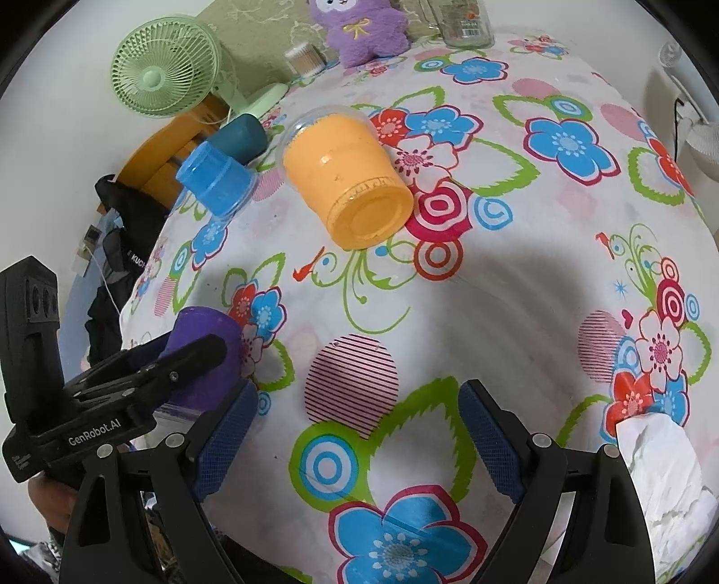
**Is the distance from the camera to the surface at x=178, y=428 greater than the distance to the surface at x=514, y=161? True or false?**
true

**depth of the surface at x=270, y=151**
30.8cm

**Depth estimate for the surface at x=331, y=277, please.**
18.4cm

